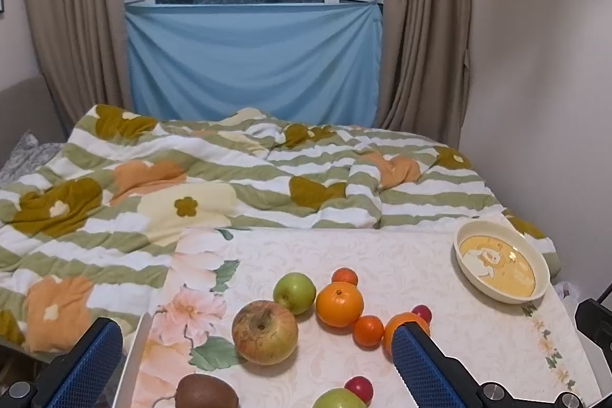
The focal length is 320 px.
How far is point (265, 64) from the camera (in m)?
1.48
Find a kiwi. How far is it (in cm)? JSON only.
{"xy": [204, 399], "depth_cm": 27.7}
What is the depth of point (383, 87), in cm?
141.3
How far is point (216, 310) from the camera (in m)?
0.41
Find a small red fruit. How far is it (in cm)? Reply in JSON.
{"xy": [358, 385], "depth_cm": 29.6}
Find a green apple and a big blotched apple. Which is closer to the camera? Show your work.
Green apple: pixel (293, 290), depth ~ 38.0 cm
Big blotched apple: pixel (265, 330), depth ~ 32.1 cm
Comparison: 32.1 < 38.0
Answer: big blotched apple
